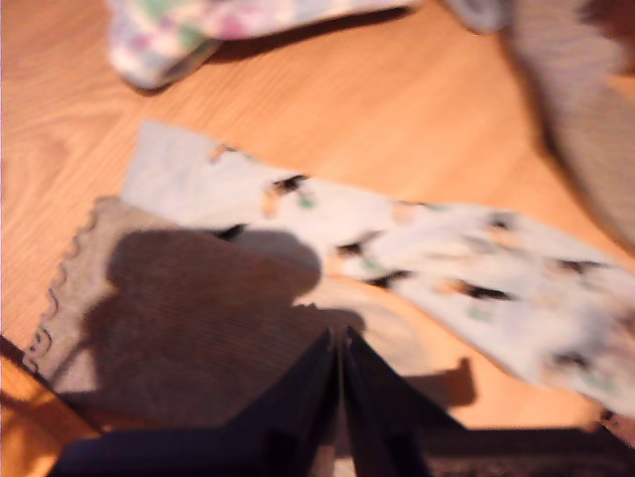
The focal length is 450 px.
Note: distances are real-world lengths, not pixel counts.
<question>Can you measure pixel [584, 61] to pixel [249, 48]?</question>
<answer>around 19.5 centimeters</answer>
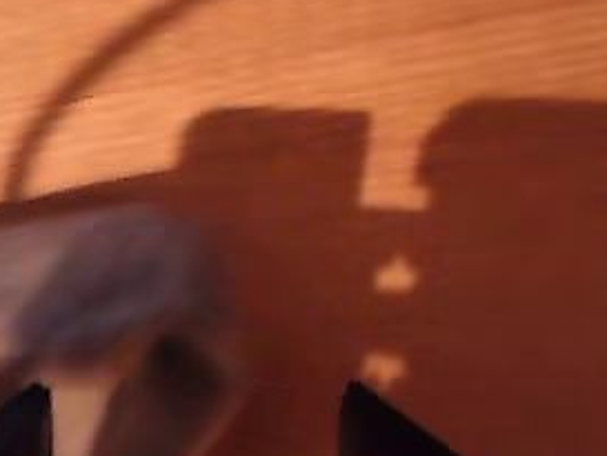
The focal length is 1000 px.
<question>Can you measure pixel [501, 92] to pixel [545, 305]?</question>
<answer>around 3.4 centimeters</answer>
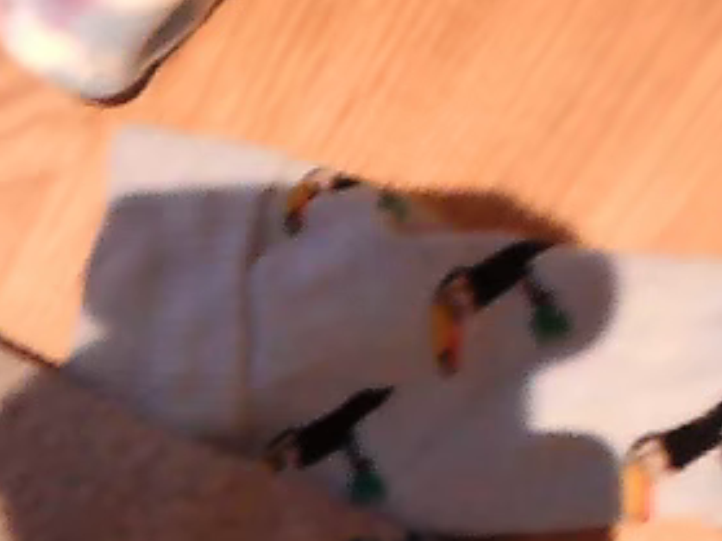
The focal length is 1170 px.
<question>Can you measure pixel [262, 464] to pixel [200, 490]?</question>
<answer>around 1.2 centimeters</answer>
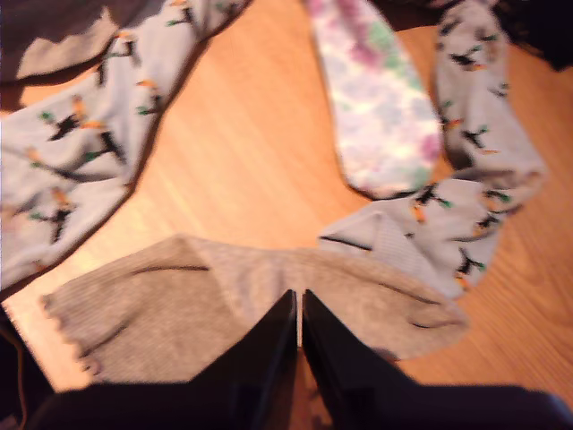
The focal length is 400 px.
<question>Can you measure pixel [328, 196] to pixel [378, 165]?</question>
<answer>around 3.9 centimeters</answer>
